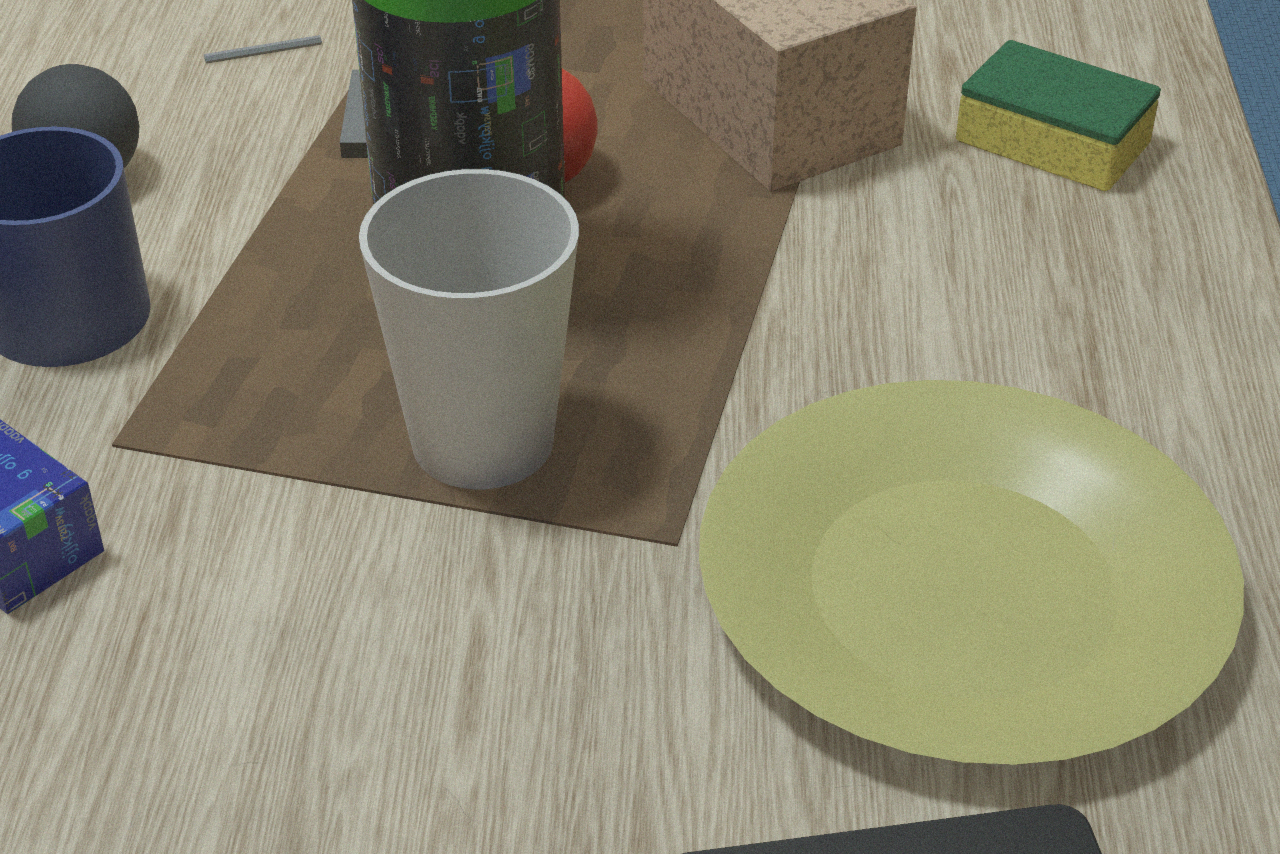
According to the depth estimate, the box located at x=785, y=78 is 96.8 cm from the camera.
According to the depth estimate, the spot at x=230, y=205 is 100.2 cm from the camera.
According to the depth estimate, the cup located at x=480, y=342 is 78.3 cm from the camera.
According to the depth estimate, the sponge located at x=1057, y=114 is 100.3 cm from the camera.
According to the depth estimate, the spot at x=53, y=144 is 91.6 cm from the camera.
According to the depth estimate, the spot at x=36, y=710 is 75.8 cm from the camera.
